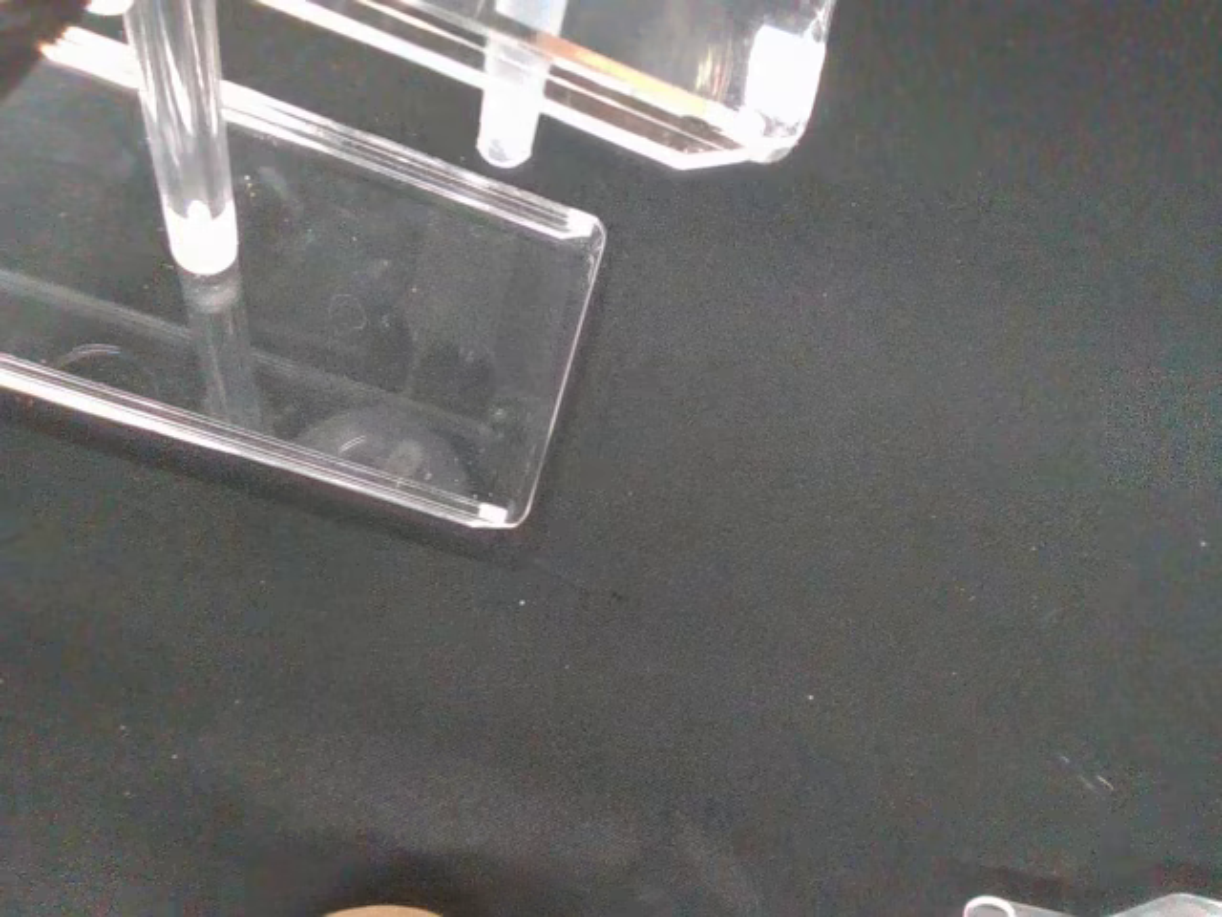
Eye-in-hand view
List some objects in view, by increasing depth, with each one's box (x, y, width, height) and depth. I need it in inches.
clear plastic object: [256, 0, 578, 170], 6.0 in
clear plastic test tube: [477, 0, 90, 168], 6.0 in
clear plastic test tube: [124, 0, 115, 275], 8.6 in
clear plastic object: [0, 31, 603, 496], 12.5 in

